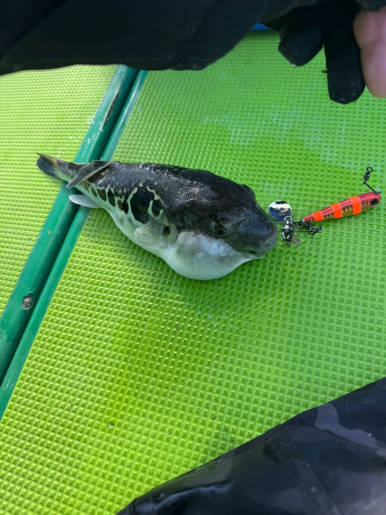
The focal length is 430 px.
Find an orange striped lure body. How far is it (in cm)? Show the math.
Location: (345, 207)
Endpoints: (302, 220), (380, 196)
Span in pixels = √((380 − 302)² + (220 − 196)²) = 82 px
Real span ≈ 6.6 cm
Distance from the camera = focal length × real span / span in pixels = 430 × 6.6 / 82 = 34.6 cm
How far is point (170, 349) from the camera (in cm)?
34.3
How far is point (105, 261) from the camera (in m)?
0.391
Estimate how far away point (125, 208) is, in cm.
37.5
